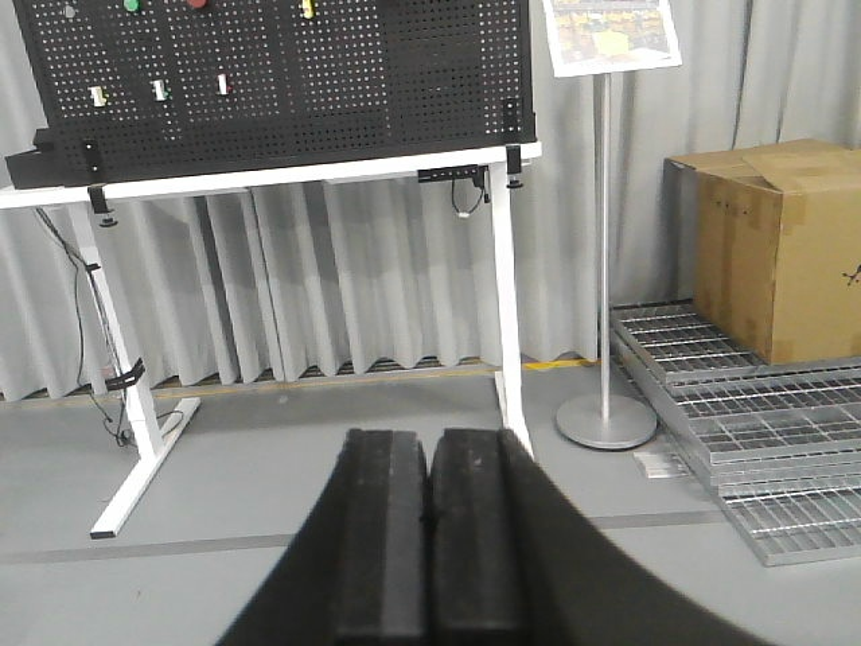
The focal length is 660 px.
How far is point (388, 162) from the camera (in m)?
1.368
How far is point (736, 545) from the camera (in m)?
1.370
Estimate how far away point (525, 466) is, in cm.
10.3
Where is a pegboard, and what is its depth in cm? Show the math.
Position in the image: (269, 67)
Opposite edges: (39, 94), (532, 94)
Span in the image = 532 - 39 = 493 px
Real span: about 98.6 cm
Distance = focal length * real span / span in the image = 660 * 98.6 / 493 = 132.0 cm
